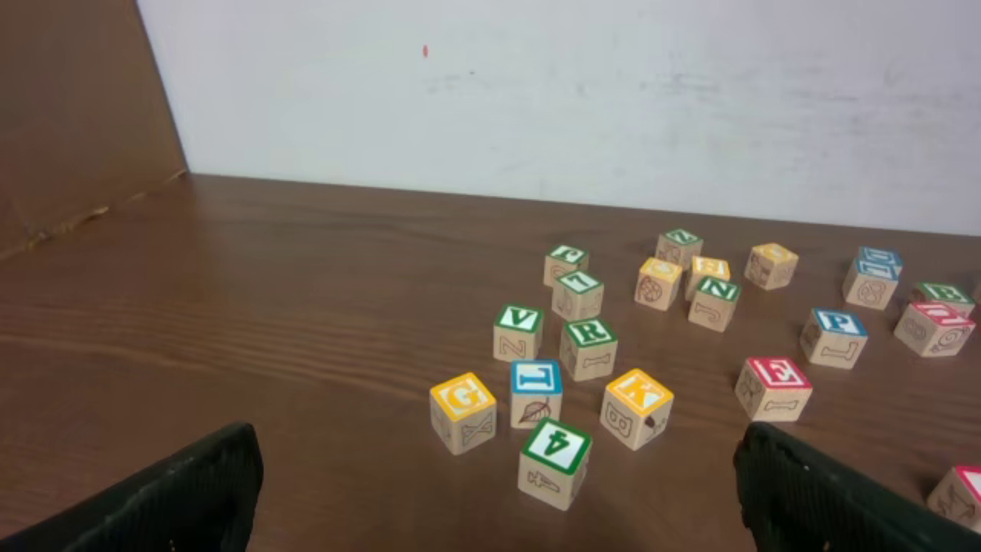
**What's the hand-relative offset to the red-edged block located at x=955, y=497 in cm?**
23.5cm right / 13.9cm down / 10.6cm forward

